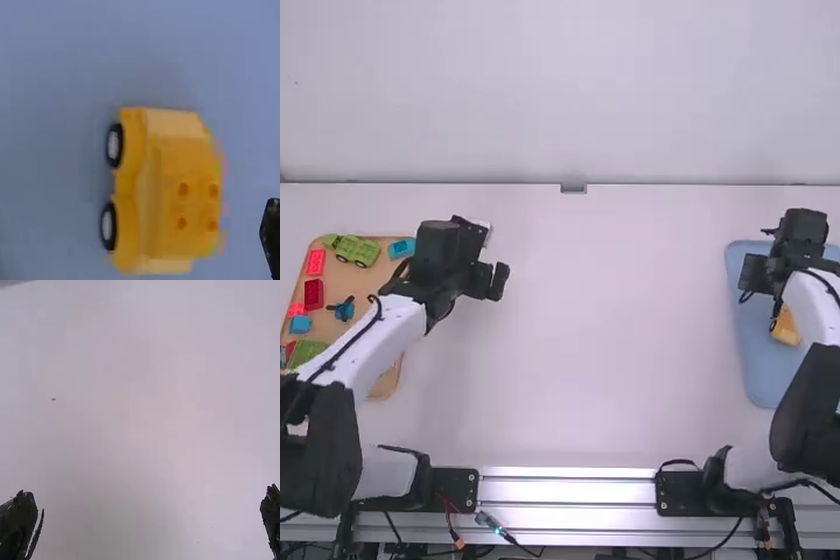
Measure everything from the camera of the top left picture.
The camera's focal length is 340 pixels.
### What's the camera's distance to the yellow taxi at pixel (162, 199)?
0.170 m, roughly.

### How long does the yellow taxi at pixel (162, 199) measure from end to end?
around 0.090 m

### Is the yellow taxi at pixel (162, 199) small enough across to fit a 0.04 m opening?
no

